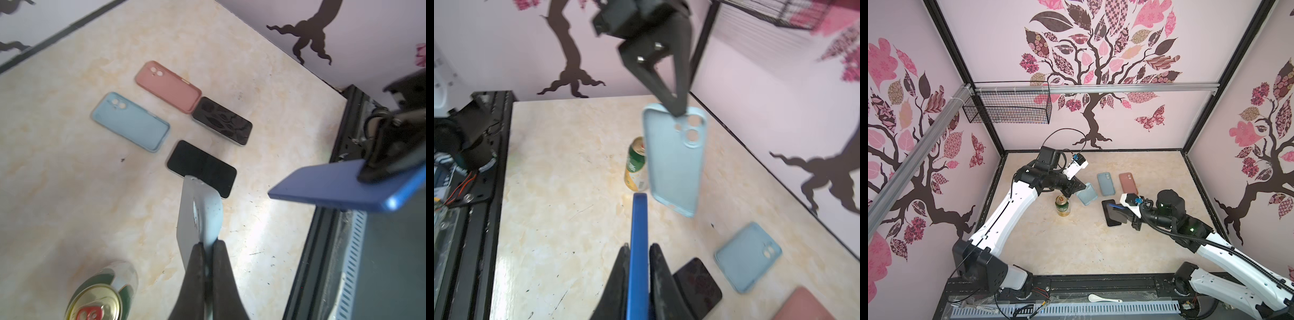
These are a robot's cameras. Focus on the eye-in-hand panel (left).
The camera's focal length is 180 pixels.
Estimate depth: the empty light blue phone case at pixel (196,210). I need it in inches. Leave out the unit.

4.0

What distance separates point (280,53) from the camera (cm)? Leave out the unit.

58.4

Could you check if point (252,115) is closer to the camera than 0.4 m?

no

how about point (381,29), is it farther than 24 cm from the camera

yes

